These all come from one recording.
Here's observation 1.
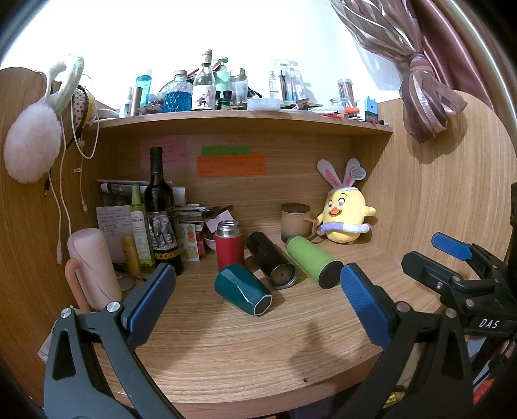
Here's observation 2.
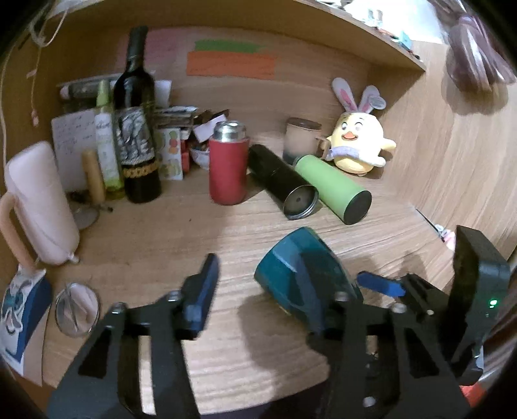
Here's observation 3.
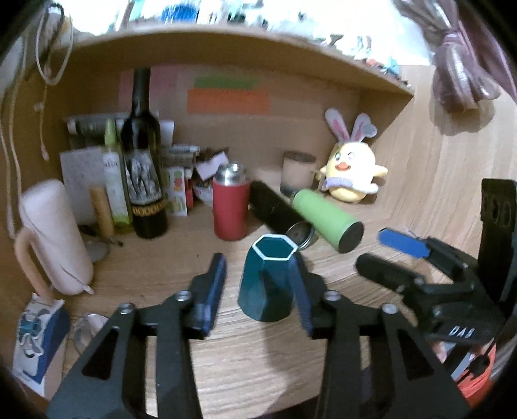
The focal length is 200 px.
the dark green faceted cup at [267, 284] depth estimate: 18.8 cm
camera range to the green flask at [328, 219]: 34.5 cm
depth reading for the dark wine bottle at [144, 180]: 27.5 cm
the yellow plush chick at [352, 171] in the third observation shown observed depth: 48.6 cm
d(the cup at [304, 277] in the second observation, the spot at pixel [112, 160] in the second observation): 34.1 cm
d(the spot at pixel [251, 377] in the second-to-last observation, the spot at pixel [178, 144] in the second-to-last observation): 37.2 cm
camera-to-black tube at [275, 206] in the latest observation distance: 35.8 cm
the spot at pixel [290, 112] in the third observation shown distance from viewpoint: 49.8 cm
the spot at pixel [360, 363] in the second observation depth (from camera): 4.0 cm
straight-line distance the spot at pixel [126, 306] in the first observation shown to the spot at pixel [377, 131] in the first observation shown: 61.8 cm
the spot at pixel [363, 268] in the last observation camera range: 12.3 cm
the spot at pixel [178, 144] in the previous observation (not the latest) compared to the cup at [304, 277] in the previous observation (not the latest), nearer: the cup at [304, 277] in the previous observation (not the latest)
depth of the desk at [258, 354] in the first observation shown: 22.6 cm
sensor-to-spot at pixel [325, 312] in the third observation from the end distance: 30.8 cm
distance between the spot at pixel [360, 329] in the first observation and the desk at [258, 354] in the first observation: 17.1 cm
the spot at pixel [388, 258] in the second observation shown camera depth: 25.2 cm
